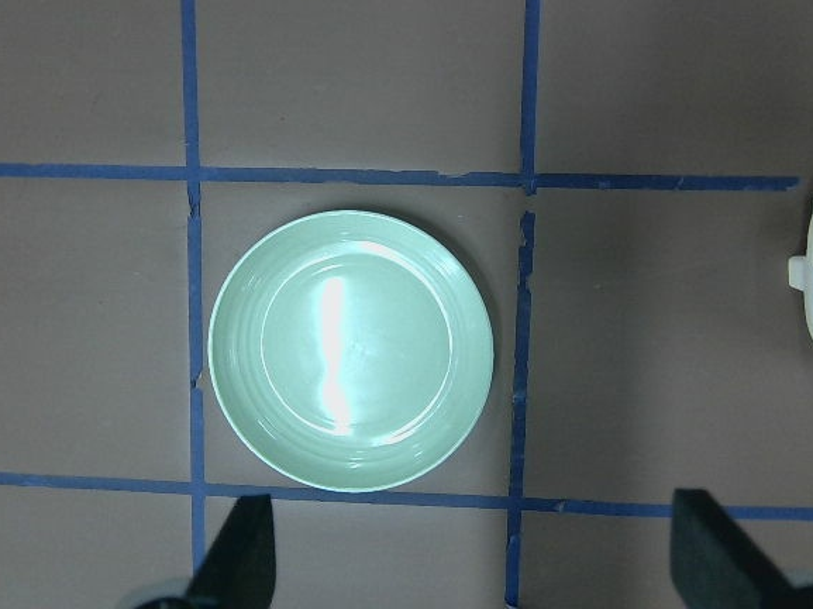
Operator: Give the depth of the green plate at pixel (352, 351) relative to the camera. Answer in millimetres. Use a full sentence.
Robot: Seen from the camera, the green plate at pixel (352, 351) lies at a depth of 487 millimetres.
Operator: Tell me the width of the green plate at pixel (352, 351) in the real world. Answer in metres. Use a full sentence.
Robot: The estimated width of the green plate at pixel (352, 351) is 0.210 metres.
